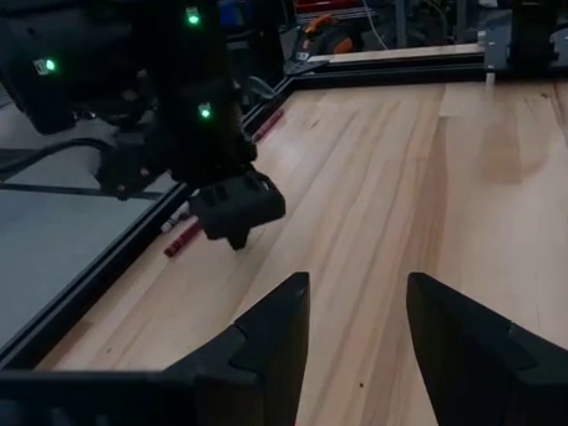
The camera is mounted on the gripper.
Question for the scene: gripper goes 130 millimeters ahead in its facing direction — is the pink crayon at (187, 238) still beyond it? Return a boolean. True
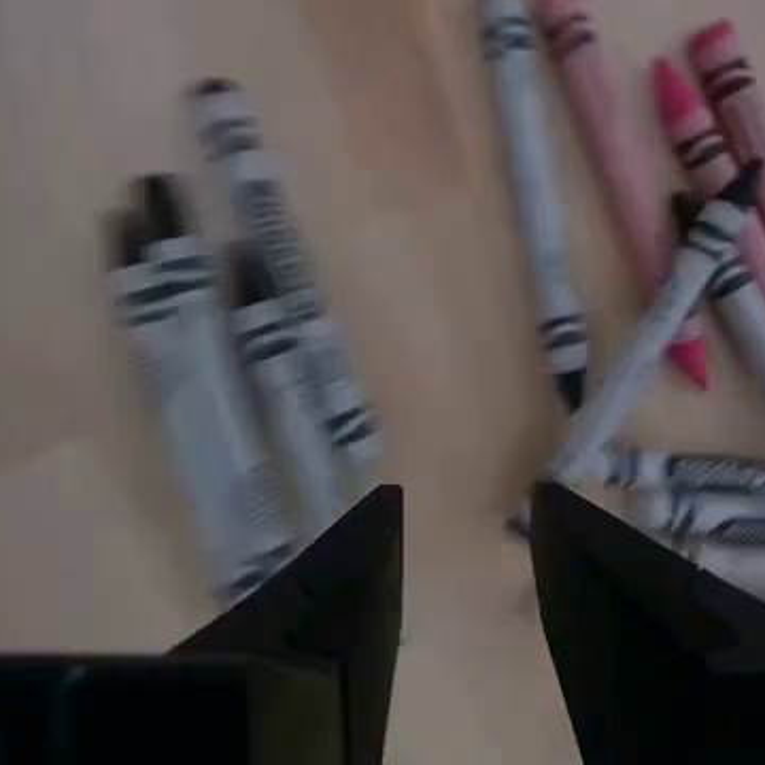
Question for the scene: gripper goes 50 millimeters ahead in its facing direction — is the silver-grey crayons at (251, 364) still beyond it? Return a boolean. False
